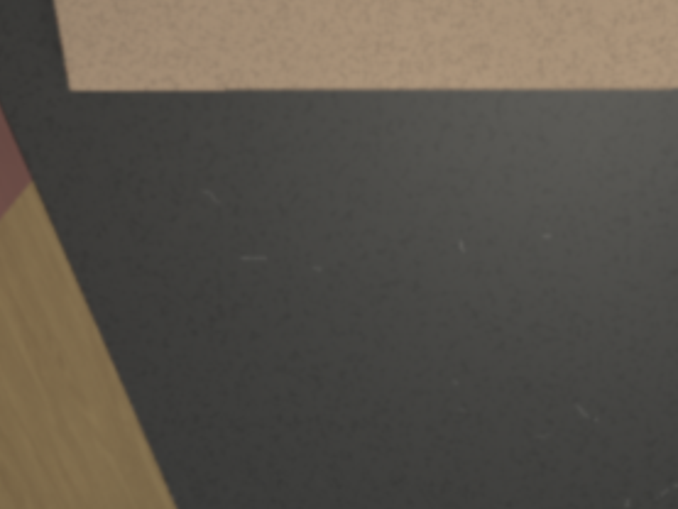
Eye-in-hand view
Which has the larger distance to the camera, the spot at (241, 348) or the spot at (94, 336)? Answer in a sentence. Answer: Between the spot at (241, 348) and the spot at (94, 336), the one lying at greater depth is the spot at (94, 336).
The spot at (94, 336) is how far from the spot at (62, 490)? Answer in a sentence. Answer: A string stretched from the spot at (62, 490) to the spot at (94, 336) would measure 11.8 in.
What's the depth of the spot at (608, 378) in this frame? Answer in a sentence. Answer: Measured from the camera, the spot at (608, 378) is 17.7 in away.
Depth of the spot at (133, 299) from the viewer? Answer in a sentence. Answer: The spot at (133, 299) is at a depth of 17.9 in.
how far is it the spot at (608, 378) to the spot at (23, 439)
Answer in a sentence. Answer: Between the spot at (608, 378) and the spot at (23, 439), the distance is 54.9 in.
